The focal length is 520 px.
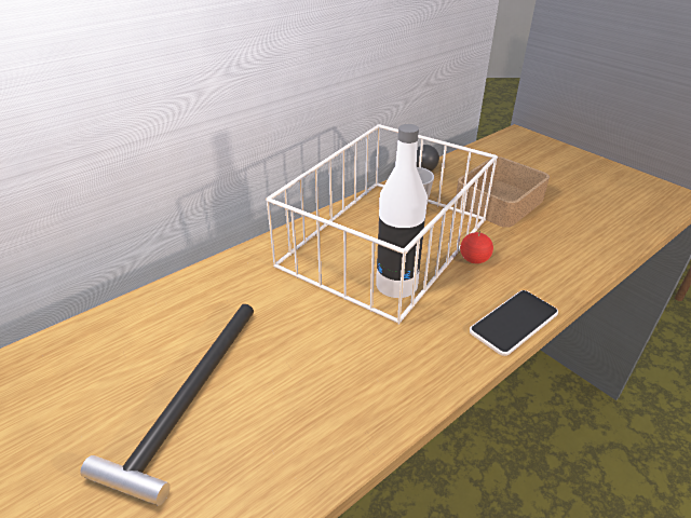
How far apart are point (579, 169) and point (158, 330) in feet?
3.421

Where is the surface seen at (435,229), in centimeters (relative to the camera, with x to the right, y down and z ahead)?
(18.8, -6.2, 108.1)

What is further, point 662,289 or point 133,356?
point 662,289

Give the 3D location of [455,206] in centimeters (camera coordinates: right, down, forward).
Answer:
(19.1, -9.1, 90.0)

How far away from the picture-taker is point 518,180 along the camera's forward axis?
1.197 m

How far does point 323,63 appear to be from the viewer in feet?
3.711

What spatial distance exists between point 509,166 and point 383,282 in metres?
0.498

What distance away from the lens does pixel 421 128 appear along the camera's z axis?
57.30 inches

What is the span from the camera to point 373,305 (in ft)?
2.944

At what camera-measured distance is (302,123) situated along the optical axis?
3.852 feet

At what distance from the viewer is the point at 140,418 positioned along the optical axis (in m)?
0.720

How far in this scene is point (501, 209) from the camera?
42.01 inches

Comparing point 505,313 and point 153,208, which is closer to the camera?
point 505,313

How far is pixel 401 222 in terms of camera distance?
2.675 ft

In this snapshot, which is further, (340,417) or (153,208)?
(153,208)

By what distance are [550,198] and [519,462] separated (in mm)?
761

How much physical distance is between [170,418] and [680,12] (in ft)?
4.095
